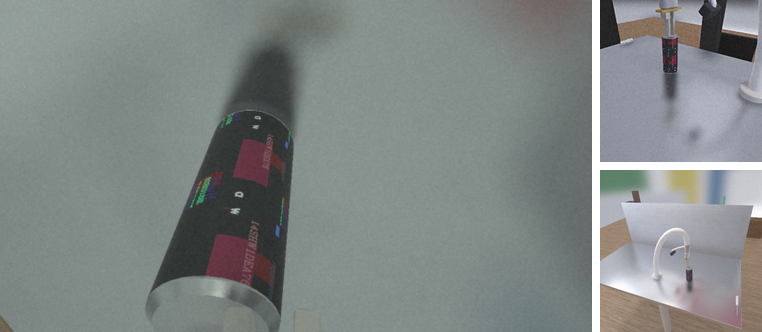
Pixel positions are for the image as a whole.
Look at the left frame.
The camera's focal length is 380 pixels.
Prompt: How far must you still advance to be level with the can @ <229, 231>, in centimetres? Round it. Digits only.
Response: 4

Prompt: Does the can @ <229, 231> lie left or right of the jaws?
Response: left

